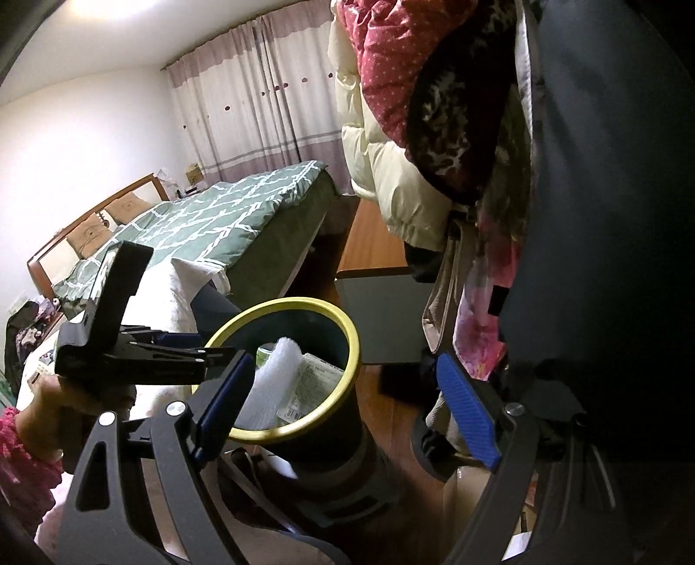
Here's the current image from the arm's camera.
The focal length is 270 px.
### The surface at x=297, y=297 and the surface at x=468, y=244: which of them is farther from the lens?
The surface at x=297, y=297 is the farther one.

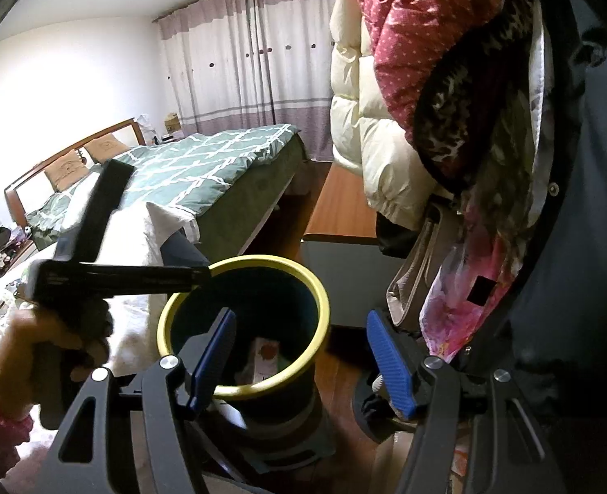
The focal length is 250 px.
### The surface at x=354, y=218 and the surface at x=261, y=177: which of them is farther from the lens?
The surface at x=261, y=177 is the farther one.

